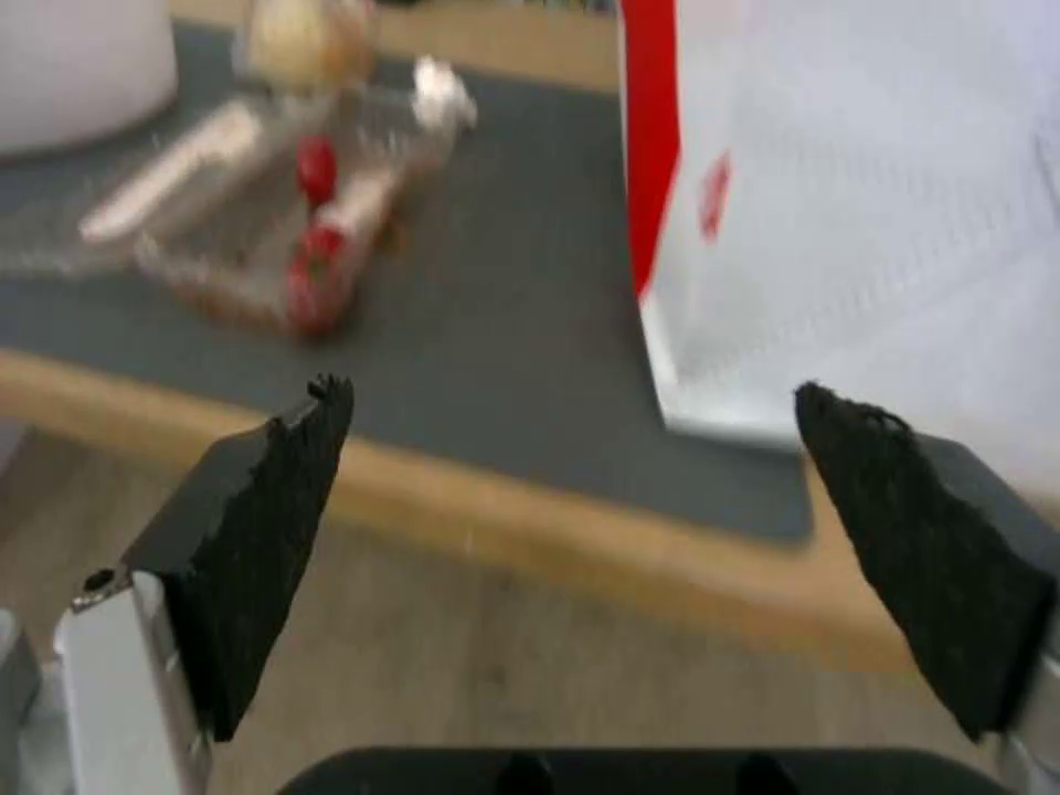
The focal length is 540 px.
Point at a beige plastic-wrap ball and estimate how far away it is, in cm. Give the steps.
Location: (304, 45)
Edges: (243, 45), (375, 45)
Size in pixels = 375 - 243 = 132 px
Physical size: about 10.3 cm
Distance from the camera = focal length * physical size / size in pixels = 540 * 10.3 / 132 = 42.1 cm
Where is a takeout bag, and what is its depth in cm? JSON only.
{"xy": [840, 161], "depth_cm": 17.9}
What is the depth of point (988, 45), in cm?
15.4
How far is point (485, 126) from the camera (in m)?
0.433
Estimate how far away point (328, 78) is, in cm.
43.5
